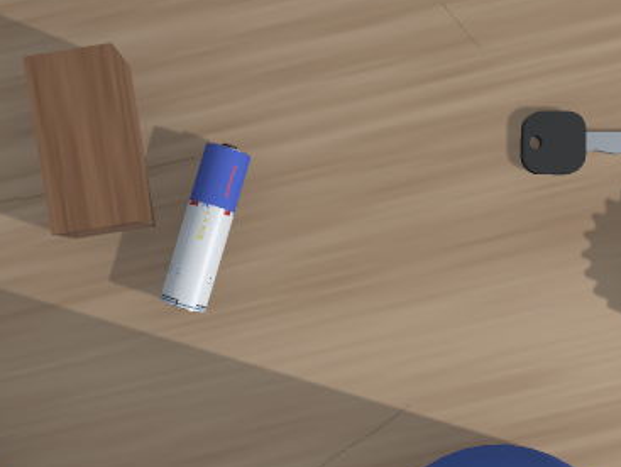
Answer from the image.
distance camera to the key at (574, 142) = 25.9 cm
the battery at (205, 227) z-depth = 24.4 cm
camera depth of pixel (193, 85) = 26.0 cm
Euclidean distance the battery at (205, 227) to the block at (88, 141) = 4.1 cm
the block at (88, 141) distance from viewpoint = 23.2 cm
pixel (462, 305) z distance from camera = 25.9 cm
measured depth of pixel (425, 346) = 25.8 cm
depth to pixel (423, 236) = 26.0 cm
